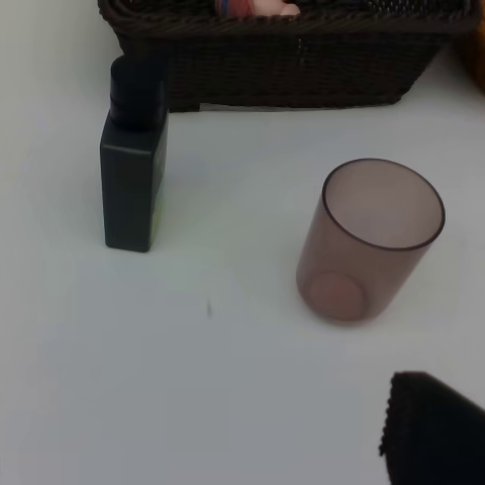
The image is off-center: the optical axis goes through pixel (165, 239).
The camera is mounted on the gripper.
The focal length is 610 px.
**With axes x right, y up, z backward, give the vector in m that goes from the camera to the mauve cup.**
(0.138, 0.012, -0.399)

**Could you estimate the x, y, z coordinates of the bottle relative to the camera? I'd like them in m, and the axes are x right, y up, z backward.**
(-0.019, 0.061, -0.369)

